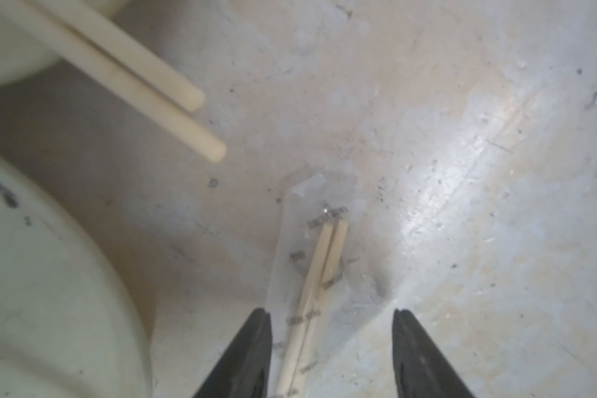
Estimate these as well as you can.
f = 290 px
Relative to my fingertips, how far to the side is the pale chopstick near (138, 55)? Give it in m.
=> I need to move sideways to line up with the pale chopstick near (138, 55), and the move is 0.038 meters to the left.
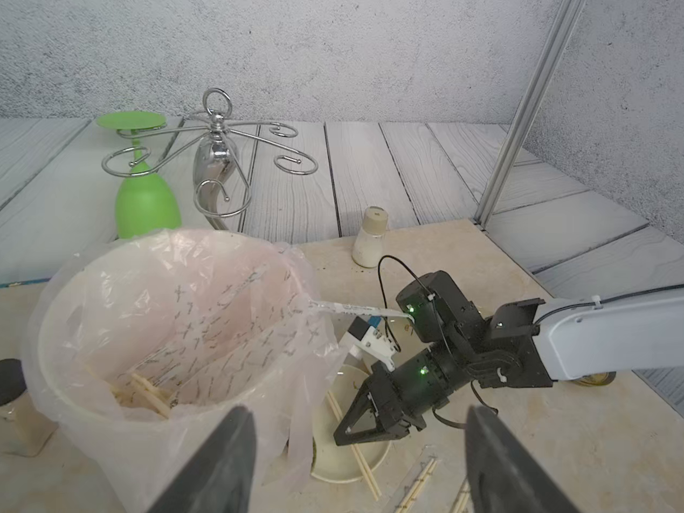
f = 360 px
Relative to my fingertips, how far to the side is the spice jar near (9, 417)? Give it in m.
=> I need to move sideways to line up with the spice jar near (9, 417), and the move is 0.333 meters to the left.
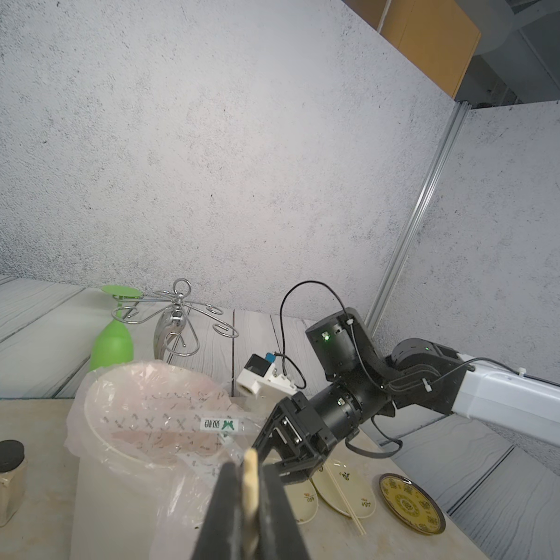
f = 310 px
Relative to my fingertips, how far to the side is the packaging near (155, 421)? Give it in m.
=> I need to move sideways to line up with the packaging near (155, 421), and the move is 0.107 meters to the left.
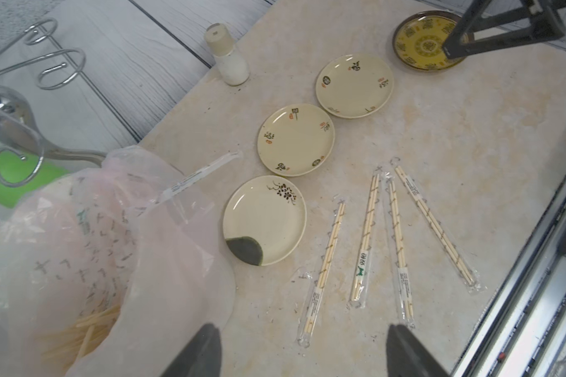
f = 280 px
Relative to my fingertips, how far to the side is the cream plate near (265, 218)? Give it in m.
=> I need to move sideways to line up with the cream plate near (265, 218), and the move is 0.052 meters to the left.
